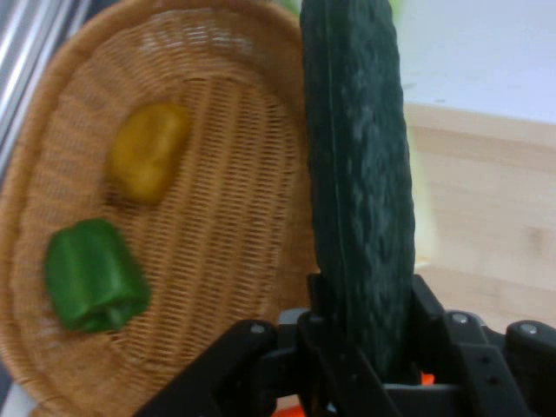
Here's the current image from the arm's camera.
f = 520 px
**Question:** Distance of the point at (486, 75) from the lens (cm)? Digits only.
**Answer:** 46.8

**Question:** Distance of the point at (328, 287) from the lens (cm)? Digits only.
**Answer:** 15.4

**Question:** Distance of the point at (340, 142) from the lens (cm)? Digits only.
**Answer:** 14.9

**Question:** Distance of the point at (182, 201) from the lens (cm)? Digits only.
**Answer:** 46.9

**Question:** Distance of the point at (215, 367) from the lens (cm)? Digits only.
**Answer:** 11.5

